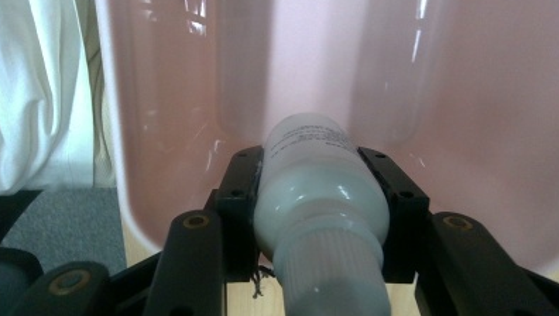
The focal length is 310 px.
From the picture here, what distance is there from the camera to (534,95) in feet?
0.441

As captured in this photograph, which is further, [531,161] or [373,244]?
[531,161]

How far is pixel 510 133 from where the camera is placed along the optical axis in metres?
0.143

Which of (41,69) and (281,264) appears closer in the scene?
(281,264)

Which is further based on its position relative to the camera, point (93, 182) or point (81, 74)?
point (93, 182)

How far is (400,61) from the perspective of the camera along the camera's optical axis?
201mm

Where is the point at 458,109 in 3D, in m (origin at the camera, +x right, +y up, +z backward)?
(0.107, 0.029, -0.184)

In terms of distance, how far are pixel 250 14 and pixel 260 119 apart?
2.64 inches

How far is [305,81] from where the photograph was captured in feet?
0.676

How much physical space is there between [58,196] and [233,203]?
105.7cm

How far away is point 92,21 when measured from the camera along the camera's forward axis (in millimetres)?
222

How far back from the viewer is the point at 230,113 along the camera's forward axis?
21.4cm

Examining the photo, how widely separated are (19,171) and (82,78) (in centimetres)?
10.0

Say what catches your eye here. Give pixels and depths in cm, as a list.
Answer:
- white bottle (318, 202): 6.9 cm

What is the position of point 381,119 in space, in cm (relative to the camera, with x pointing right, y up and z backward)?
(7.2, 2.7, -21.5)

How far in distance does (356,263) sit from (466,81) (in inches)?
6.63

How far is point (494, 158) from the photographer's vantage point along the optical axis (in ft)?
0.495

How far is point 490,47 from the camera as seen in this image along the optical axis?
0.166m
